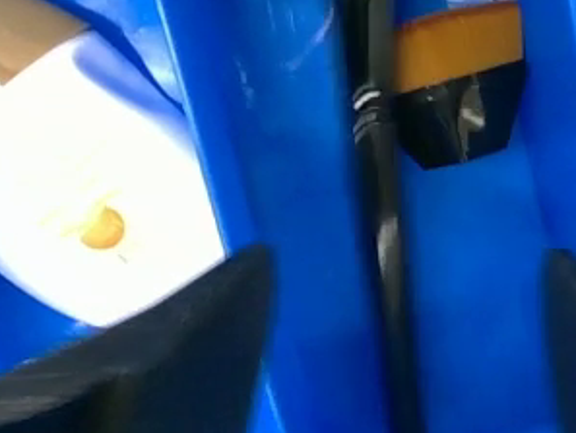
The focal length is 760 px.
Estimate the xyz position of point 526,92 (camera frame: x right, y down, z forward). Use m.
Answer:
(0.063, -0.033, 0.195)

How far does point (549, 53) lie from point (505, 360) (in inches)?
3.77

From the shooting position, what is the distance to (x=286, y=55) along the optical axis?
0.678 ft

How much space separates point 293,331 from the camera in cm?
21.9

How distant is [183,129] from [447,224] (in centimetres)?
7.7

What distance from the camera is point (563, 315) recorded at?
11.5 cm

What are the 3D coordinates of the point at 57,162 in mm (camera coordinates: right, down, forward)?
(-52, -13, 188)

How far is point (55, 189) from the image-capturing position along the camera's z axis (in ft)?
0.621

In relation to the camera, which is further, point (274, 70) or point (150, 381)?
point (274, 70)

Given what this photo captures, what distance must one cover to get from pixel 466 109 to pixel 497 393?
0.290 feet

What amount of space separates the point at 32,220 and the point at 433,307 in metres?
0.107

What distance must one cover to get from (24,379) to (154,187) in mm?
104

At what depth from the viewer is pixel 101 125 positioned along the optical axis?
0.615 feet

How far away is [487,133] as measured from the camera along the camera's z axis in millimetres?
191

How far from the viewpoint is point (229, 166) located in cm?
18.9

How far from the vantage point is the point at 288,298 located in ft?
0.712

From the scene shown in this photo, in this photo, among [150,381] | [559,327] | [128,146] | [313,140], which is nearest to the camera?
[150,381]

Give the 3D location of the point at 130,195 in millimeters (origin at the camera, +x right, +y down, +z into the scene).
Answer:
(-36, -5, 191)

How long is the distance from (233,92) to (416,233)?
6.4cm

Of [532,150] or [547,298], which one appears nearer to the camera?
[547,298]

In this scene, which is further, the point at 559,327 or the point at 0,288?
the point at 0,288

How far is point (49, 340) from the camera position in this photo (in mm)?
225

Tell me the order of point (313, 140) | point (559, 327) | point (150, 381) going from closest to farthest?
point (150, 381) → point (559, 327) → point (313, 140)
